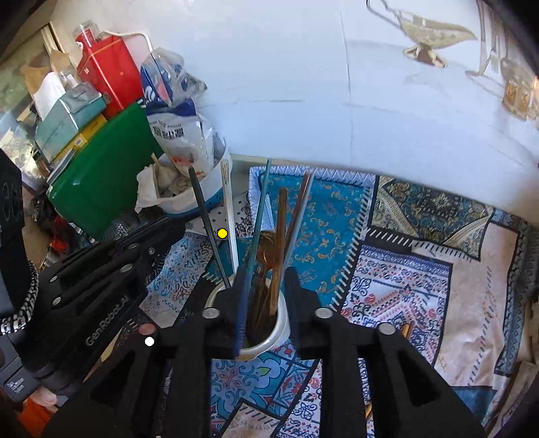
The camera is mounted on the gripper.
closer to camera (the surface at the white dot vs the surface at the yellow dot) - The surface at the white dot
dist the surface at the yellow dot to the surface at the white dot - 31.1cm
